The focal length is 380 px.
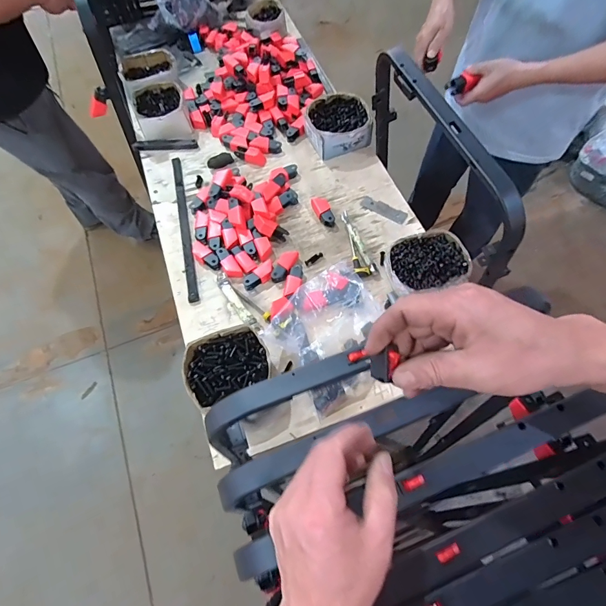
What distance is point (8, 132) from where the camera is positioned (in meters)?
1.243

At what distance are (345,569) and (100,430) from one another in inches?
56.43

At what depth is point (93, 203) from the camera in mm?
1532

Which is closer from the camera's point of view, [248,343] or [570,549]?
[570,549]

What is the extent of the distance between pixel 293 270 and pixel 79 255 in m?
1.454

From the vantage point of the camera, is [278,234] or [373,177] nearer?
[278,234]

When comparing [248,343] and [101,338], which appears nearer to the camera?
[248,343]

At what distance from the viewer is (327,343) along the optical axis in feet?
2.594

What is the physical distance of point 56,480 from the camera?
1.345 m

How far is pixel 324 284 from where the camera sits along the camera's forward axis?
2.605ft

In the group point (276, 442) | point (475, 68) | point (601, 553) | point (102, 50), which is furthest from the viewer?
point (102, 50)

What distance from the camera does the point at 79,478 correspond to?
1.350 meters

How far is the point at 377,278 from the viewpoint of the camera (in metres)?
0.845

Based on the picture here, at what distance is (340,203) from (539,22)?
54.8 centimetres

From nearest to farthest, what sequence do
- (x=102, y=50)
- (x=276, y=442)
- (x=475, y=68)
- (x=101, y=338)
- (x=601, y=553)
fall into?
(x=601, y=553) < (x=276, y=442) < (x=475, y=68) < (x=102, y=50) < (x=101, y=338)

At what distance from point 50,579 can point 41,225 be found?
5.054ft

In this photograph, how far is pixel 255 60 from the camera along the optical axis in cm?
108.7

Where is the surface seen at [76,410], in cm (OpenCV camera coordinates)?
(-88.1, 41.9, 146.0)

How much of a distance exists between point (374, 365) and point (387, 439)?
1.158m

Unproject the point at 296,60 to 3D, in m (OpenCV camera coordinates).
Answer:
(-0.020, -0.720, 1.113)

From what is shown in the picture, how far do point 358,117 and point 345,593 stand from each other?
0.998 m

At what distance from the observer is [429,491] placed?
964mm

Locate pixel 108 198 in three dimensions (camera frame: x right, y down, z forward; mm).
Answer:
(-812, -438, 1564)
